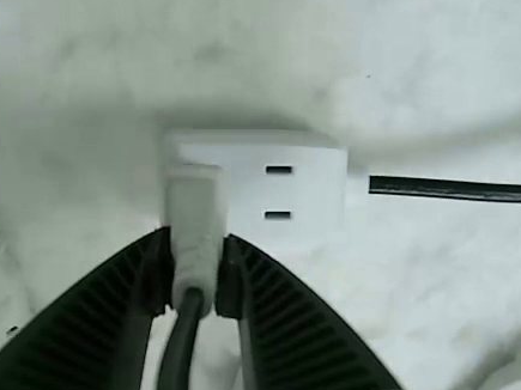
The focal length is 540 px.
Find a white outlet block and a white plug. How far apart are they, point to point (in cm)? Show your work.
White outlet block: at (309, 195), depth ≈ 15.9 cm
White plug: at (191, 211), depth ≈ 13.7 cm
Offset across the image ≈ 3.4 cm
Depth offset = 15.9 - 13.7 = 2.2 cm
Total distance = √(offset across the image² + depth offset²) = √(3.4² + 2.2²) = 4.0 cm
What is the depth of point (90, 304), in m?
0.108
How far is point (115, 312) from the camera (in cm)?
10.5
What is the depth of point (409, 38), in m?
0.166
